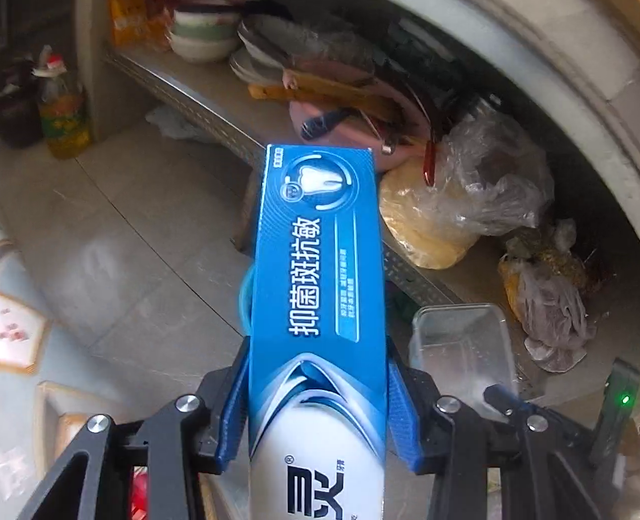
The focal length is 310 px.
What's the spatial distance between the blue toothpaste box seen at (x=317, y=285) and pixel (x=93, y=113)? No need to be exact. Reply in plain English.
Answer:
The direct distance between the blue toothpaste box seen at (x=317, y=285) and pixel (x=93, y=113) works out to 39 inches.
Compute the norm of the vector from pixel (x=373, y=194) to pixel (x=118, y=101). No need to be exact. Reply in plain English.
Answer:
The Euclidean distance from pixel (x=373, y=194) to pixel (x=118, y=101) measures 39 inches.
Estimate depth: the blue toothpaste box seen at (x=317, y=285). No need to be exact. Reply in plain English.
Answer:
The depth of the blue toothpaste box seen at (x=317, y=285) is 4 inches.
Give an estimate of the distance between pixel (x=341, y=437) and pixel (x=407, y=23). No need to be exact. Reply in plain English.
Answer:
The distance separating pixel (x=341, y=437) and pixel (x=407, y=23) is roughly 27 inches.
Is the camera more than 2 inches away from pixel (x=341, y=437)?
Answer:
yes
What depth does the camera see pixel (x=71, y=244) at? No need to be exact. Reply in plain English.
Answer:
The depth of pixel (x=71, y=244) is 24 inches.
